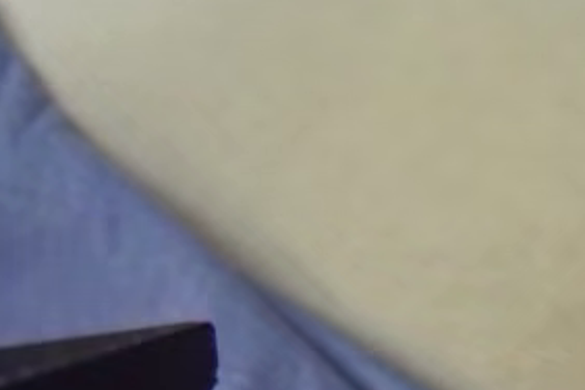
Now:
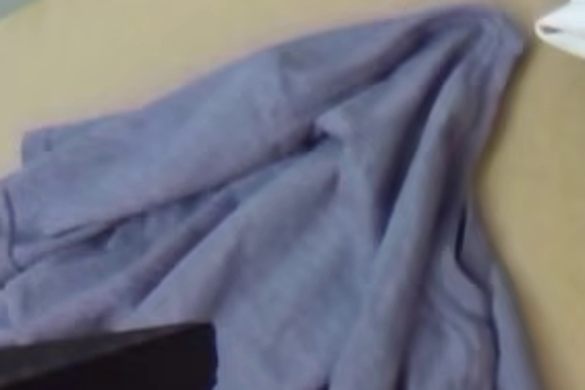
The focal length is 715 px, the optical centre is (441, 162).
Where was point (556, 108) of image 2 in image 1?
out of view
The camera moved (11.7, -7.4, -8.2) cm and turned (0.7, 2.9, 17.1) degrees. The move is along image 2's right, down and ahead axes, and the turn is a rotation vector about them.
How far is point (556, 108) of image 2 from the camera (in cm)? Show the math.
Same point in image 1: out of view, so can't triangulate
Depth by eye ≈ 34.1 cm
